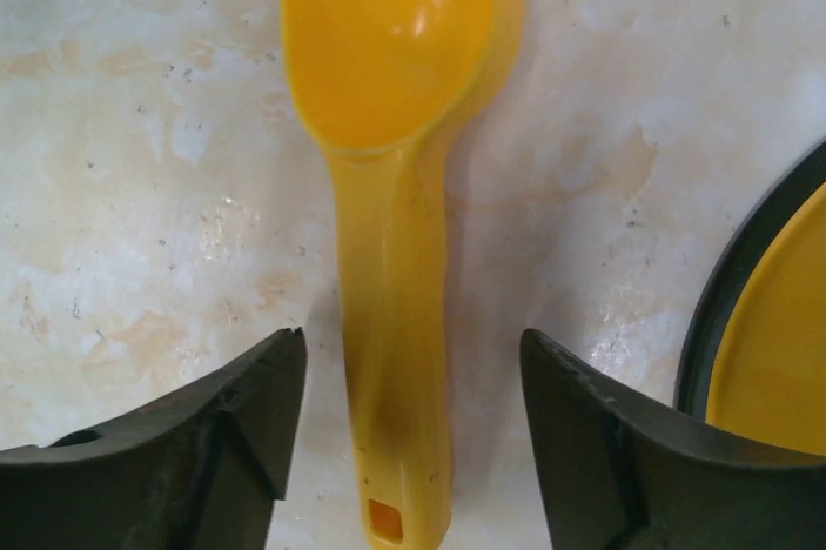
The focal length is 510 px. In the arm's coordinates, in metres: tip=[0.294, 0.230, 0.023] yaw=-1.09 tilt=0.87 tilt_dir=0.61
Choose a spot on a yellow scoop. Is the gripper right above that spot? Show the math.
Yellow scoop: pixel (400, 53)
Going straight down, the gripper lands at: (409, 341)
Gap right in the image ~ 0.001 m
Gap up in the image ~ 0.074 m
Image right, in the arm's axes = (cos(yaw), sin(yaw)) = (cos(-1.09), sin(-1.09)) = (0.462, -0.887)
Image up, in the arm's axes = (-sin(yaw), cos(yaw)) = (0.887, 0.462)
Move = gap right * image right + gap up * image up = 0.001 * (0.462, -0.887) + 0.074 * (0.887, 0.462) = (0.066, 0.033) m
New position = tip + move = (0.294, 0.230) + (0.066, 0.033) = (0.360, 0.263) m
Length of the move = sqrt(0.066**2 + 0.033**2) = 0.074 m
Lined up (within 0.02 m)? 0.074 >= 0.02, so no
